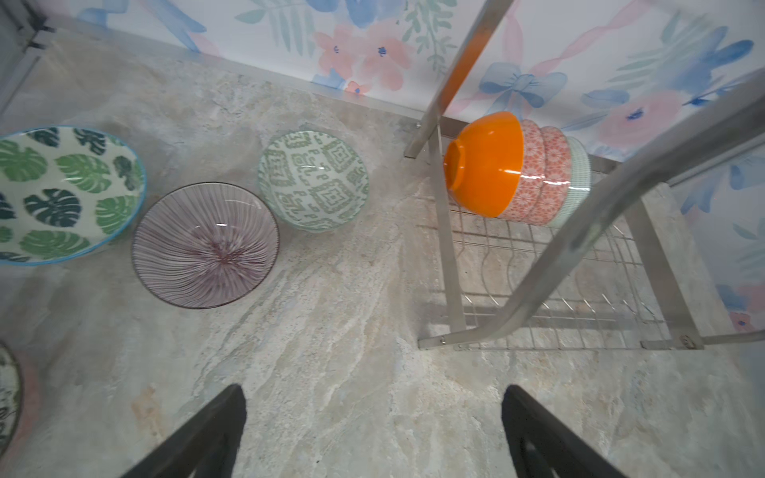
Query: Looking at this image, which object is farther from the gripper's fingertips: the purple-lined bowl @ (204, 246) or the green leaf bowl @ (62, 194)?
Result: green leaf bowl
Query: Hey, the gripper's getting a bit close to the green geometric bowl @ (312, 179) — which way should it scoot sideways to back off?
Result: right
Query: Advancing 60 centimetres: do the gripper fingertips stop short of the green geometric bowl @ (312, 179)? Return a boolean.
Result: false
